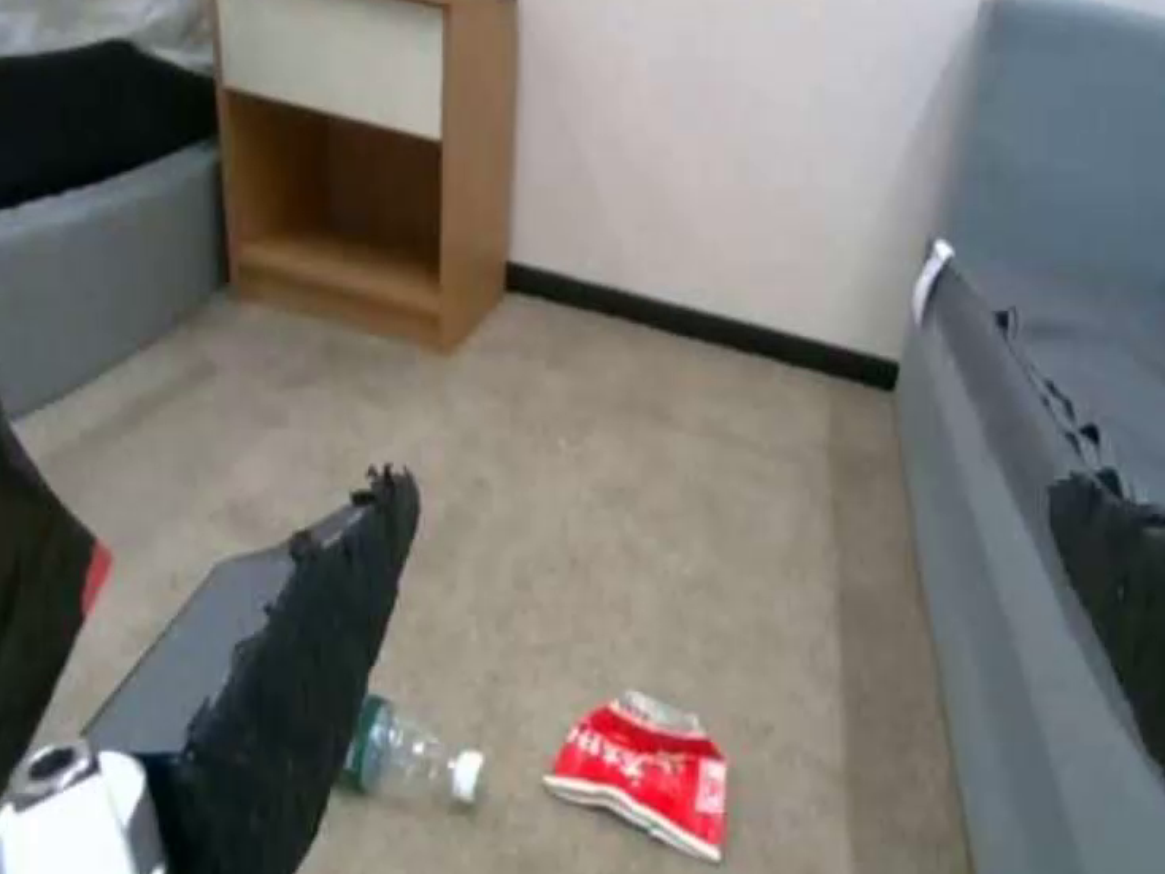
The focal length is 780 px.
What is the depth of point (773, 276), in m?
1.55
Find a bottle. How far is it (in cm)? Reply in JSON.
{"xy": [396, 757], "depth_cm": 68.1}
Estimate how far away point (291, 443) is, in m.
1.06
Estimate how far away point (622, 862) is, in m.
0.68
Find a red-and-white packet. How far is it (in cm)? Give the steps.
Pixel: (638, 757)
Endpoints: (570, 732), (726, 799)
Size in the image = sqrt((726 - 570)^2 + (799 - 732)^2) = 170 px
Real size ≈ 15.6 cm
Depth = focal length * real size / size in the image = 780 * 15.6 / 170 = 71.6 cm
